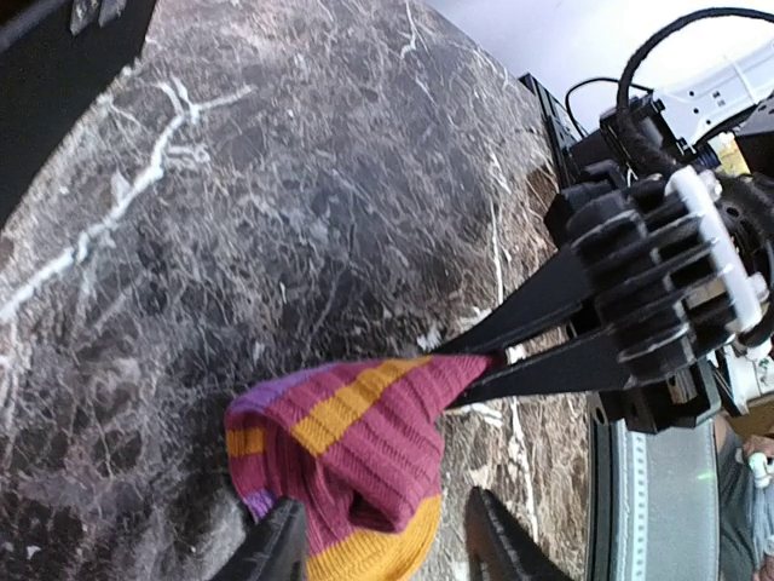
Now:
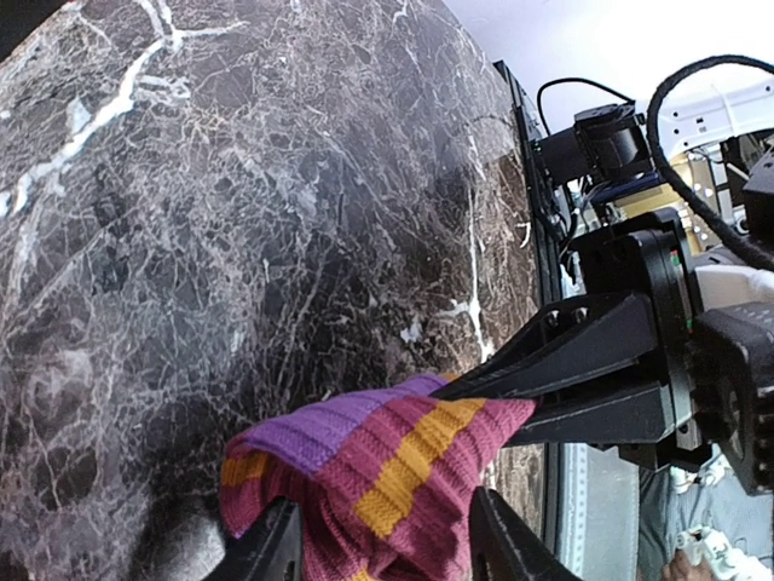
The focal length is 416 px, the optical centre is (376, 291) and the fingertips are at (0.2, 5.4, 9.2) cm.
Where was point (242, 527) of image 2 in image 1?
[249, 494]
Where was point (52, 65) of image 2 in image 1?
[96, 149]
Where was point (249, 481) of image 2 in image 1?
[253, 456]
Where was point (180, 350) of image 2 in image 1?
[210, 358]
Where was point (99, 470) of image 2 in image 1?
[144, 448]
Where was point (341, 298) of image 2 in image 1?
[355, 312]
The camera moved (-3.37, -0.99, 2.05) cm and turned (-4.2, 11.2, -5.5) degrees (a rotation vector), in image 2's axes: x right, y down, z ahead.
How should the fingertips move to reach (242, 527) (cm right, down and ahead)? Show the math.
Match in image 1: (249, 494)
Lens distortion: large, but it mostly cancels out here
Without the rotation = (249, 494) rotated by (4.2, -11.2, 5.5) degrees = (140, 456)
Disparity in x = 140 - 242 = -102 px
Pixels from centre = 140 - 376 = -236 px
Depth = (focal length * move right - pixels from centre * move ahead) / disparity = (416 * (-3.37) - (-236) * 2.05) / (-102) = (-1401.92 - (-483.8)) / (-102) = -918.12 / (-102) = 9.0 cm
Right of the camera ≈ -3.4 cm
Down from the camera ≈ 5.9 cm
Offset = (right, down, depth) - fingertips = (-3.4, 5.9, 9.0) - (0.2, 5.4, 9.2) = (-3.6, 0.5, -0.2) cm
Would closing now pinch that exact spot? maybe
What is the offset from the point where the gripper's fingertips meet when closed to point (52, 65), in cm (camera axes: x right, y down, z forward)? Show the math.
Match in image 1: (96, 149)
Lens distortion: too large to triangulate
Estimated depth ≈ 9.2 cm
Right of the camera ≈ -10.6 cm
Down from the camera ≈ -7.3 cm
Offset = (right, down, depth) - fingertips = (-10.6, -7.3, 9.2) - (0.2, 5.4, 9.2) = (-10.8, -12.7, 0.0) cm
Would closing now pinch that exact spot? no
